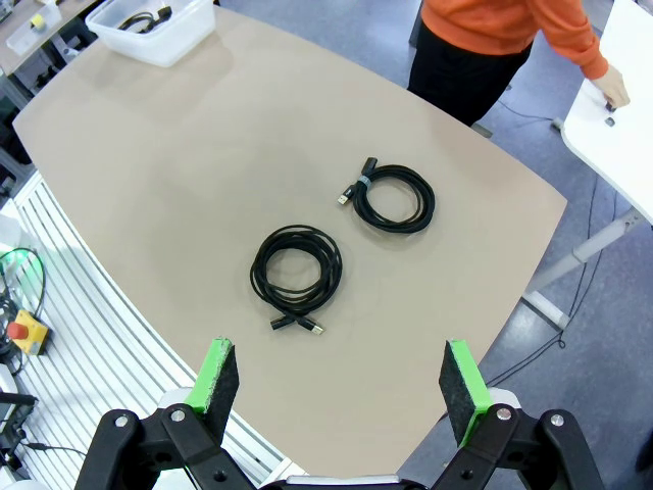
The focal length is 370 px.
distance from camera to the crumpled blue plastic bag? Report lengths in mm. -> crumpled blue plastic bag not visible
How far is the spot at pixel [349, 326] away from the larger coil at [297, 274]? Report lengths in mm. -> approximately 105 mm
